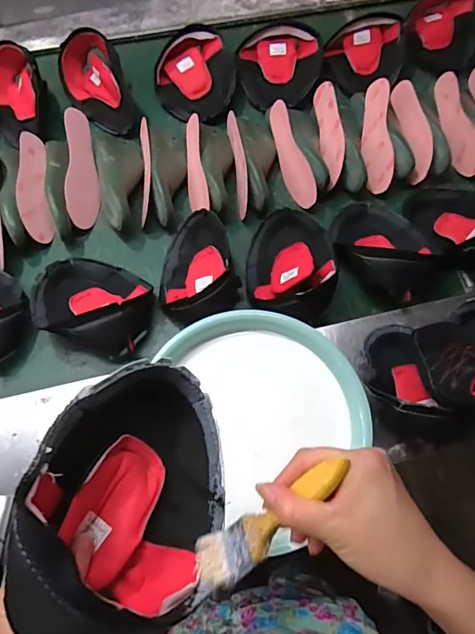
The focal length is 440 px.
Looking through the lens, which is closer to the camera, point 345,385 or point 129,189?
point 345,385

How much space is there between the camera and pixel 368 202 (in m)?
0.844

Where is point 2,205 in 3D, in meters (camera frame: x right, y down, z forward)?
(-0.420, -0.200, 0.784)

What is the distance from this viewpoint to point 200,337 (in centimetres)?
62.3

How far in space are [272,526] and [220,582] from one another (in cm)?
6.1

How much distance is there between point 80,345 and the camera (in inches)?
28.72

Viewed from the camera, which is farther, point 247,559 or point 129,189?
point 129,189

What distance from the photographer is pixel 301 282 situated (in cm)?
73.8

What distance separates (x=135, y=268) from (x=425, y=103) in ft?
2.252

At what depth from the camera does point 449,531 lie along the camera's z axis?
51.10 inches

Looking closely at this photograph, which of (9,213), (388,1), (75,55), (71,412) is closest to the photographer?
(71,412)

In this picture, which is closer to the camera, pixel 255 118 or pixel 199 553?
pixel 199 553

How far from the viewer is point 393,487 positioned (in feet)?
0.916

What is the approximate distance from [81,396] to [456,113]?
904 millimetres

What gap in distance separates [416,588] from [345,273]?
593mm

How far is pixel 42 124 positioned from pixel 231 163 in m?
0.404

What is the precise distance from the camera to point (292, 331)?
2.030ft

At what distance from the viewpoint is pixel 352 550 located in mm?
274

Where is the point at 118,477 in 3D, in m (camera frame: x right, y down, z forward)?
(-0.095, 0.128, 0.350)

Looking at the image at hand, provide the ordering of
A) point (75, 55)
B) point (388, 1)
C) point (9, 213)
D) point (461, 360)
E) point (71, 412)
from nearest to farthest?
point (71, 412) → point (461, 360) → point (9, 213) → point (75, 55) → point (388, 1)

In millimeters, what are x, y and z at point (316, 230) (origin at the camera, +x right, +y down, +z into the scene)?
(135, -147, 750)

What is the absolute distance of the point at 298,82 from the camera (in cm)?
92.8

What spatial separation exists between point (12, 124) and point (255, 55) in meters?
0.533
